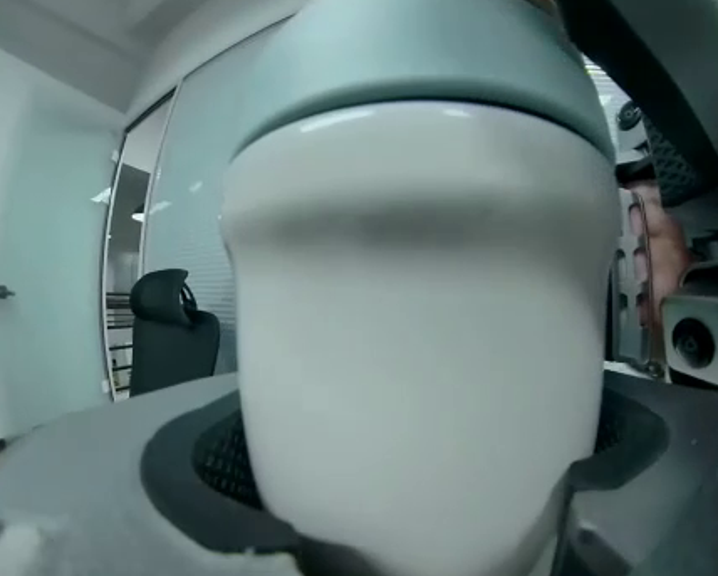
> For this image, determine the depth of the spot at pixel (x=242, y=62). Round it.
38 in
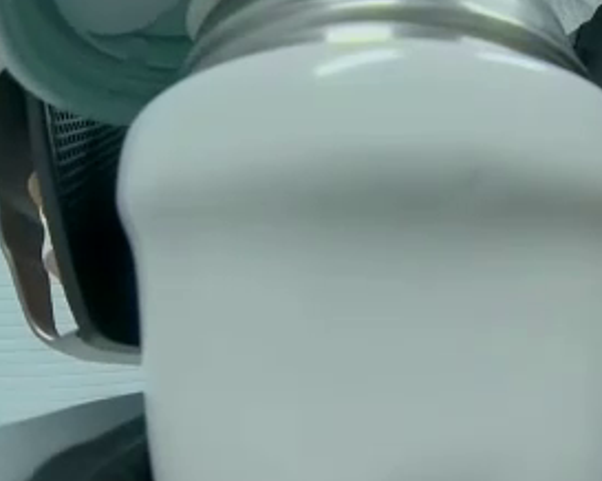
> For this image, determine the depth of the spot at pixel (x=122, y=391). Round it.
22 in
